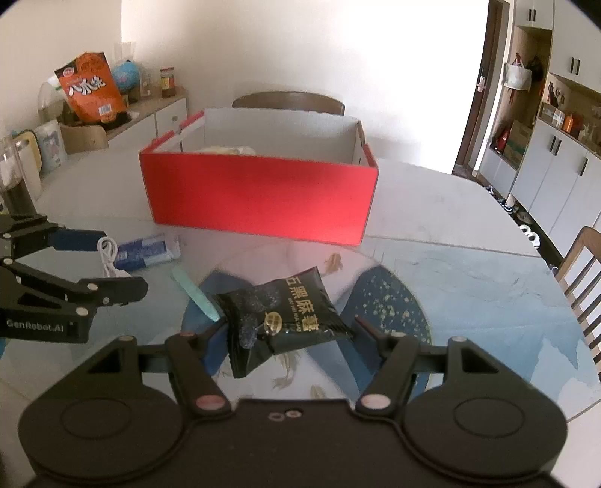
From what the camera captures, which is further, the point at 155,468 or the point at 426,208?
the point at 426,208

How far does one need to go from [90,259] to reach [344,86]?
3.673 ft

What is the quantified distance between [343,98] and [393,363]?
1.214 metres

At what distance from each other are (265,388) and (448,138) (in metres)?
1.349

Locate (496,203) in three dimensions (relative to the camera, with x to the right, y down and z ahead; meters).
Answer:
(0.451, -0.119, 0.494)

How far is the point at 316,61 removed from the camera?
3.086 ft

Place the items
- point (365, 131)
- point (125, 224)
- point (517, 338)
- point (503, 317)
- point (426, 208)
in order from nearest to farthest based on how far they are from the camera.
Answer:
1. point (517, 338)
2. point (503, 317)
3. point (125, 224)
4. point (426, 208)
5. point (365, 131)

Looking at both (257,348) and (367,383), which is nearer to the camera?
(257,348)

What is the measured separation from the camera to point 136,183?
442 millimetres

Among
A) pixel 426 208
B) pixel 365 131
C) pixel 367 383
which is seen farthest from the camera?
pixel 365 131

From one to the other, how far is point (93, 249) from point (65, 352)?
0.380 ft

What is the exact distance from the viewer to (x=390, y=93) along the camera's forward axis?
1002 millimetres

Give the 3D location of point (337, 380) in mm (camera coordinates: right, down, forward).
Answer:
(37, 104, 216)

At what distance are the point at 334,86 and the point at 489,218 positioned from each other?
0.884m

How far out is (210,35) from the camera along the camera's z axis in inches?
33.73

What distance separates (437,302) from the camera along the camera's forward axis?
285 millimetres

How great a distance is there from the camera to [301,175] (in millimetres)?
284

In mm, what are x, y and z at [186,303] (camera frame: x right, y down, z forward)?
(-107, 47, 263)

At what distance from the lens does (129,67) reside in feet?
2.749

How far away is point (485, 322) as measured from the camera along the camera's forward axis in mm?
263

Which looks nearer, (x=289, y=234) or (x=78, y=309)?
(x=78, y=309)

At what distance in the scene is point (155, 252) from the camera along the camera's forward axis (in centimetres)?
29.3

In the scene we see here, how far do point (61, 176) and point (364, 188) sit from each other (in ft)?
2.213
